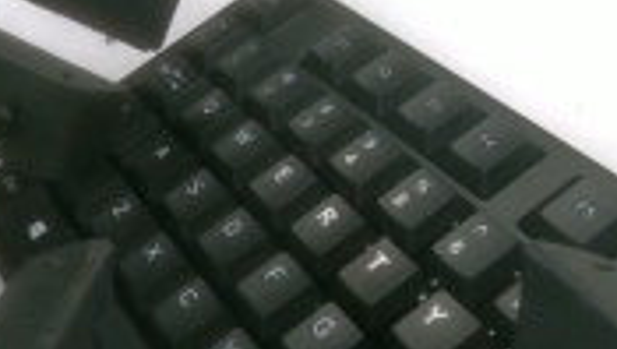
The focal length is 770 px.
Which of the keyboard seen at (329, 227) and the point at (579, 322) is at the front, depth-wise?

The nearer one is the point at (579, 322).

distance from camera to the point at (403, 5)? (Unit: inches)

Roughly 10.4 in.

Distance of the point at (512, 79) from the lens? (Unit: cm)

I'd say 23.0 cm.

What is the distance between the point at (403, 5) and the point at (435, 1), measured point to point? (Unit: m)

Around 0.010 m.

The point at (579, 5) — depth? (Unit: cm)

The depth is 24.5 cm.

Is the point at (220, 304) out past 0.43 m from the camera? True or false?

false

